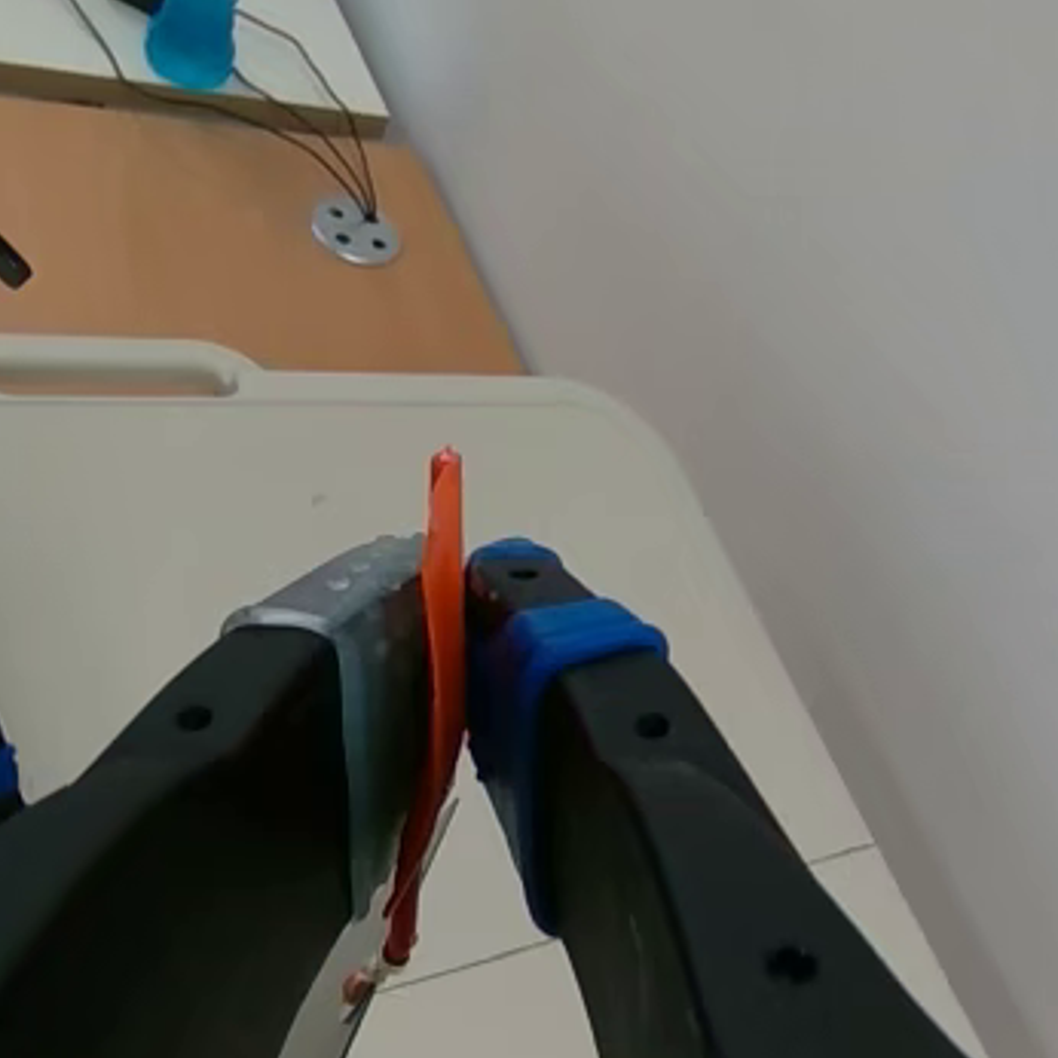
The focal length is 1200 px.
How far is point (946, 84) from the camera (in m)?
0.619
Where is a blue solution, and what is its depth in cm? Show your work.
Position in the image: (194, 53)
Endpoints: (156, 15), (230, 33)
Apparent span = sqrt((230 - 156)^2 + (33 - 15)^2) = 76 px
Real span: about 5.7 cm
Distance from the camera = focal length * real span / apparent span = 1200 * 5.7 / 76 = 90.0 cm
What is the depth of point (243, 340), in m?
0.829
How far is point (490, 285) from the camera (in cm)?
98.8
